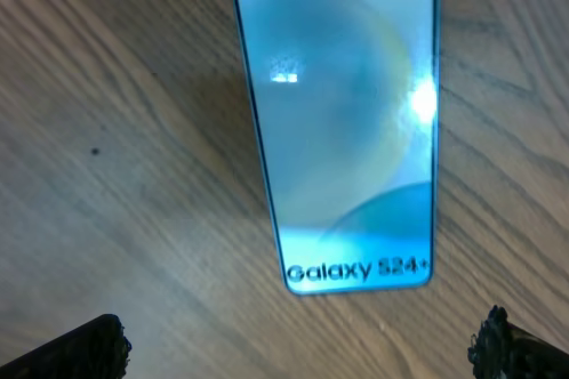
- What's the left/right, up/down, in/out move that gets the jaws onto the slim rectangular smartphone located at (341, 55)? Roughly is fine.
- Right: 1 inch; up: 2 inches; forward: 3 inches.
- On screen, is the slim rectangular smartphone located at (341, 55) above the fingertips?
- Yes.
